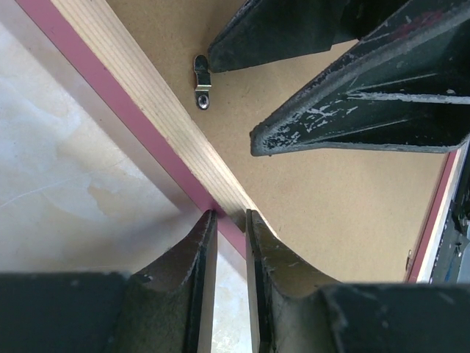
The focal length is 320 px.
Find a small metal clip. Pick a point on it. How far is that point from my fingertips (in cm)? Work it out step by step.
Where the fingertips would meet: at (230, 217), depth: about 14.9 cm
Small metal clip: at (200, 62), depth: about 14.0 cm
Forward = object depth - fingertip depth = 14.0 - 14.9 = -0.9 cm
Right of the fingertips: about -1.3 cm
Down from the fingertips: about -7.0 cm
Distance = sqrt(forward^2 + right^2 + down^2) = sqrt((-0.9)^2 + (-1.3)^2 + (-7.0)^2) = 7.2 cm
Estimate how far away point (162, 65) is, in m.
0.132
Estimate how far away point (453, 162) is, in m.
0.409
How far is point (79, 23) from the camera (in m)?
0.096
